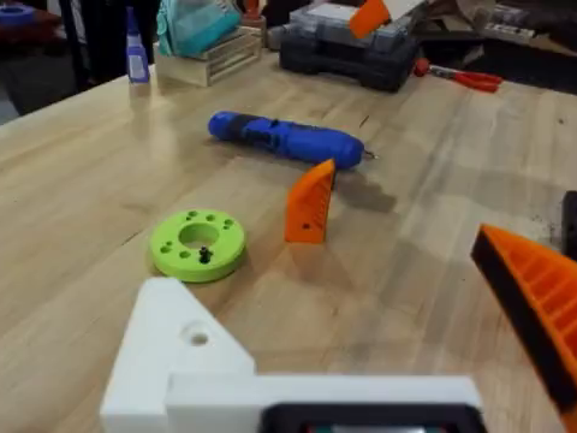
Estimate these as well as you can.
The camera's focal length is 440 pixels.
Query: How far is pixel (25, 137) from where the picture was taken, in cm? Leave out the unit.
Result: 57.4
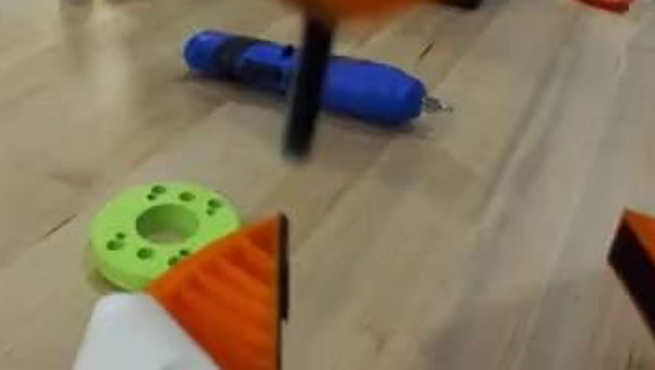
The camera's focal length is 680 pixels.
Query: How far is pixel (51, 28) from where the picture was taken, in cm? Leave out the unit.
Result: 64.5
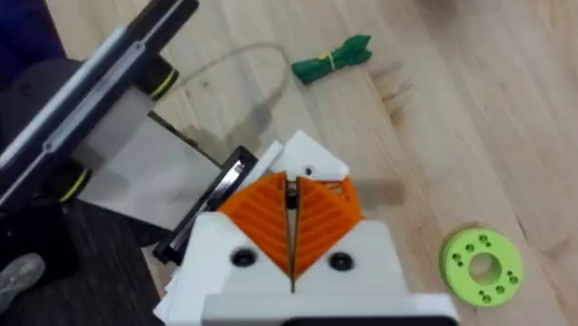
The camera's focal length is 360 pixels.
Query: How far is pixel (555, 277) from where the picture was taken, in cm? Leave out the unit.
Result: 43.6
